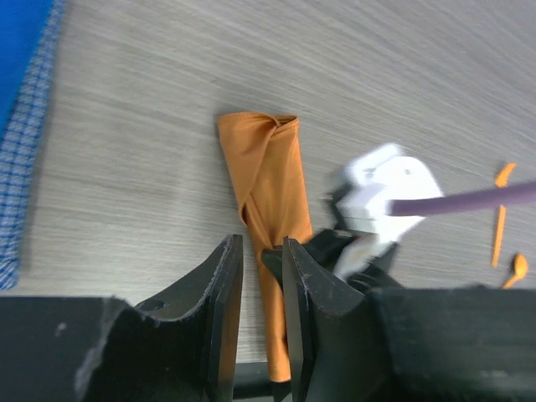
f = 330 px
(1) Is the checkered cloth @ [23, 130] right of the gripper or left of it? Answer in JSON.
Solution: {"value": "left"}
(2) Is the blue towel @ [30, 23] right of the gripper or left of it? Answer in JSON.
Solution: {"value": "left"}
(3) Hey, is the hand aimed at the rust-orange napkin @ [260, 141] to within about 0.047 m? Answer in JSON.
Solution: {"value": false}
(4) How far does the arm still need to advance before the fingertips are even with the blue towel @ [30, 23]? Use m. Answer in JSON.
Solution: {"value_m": 0.145}
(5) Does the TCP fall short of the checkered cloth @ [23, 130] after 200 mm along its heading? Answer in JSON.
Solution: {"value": false}
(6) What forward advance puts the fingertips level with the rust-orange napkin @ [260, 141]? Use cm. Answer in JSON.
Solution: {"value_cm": 16.1}
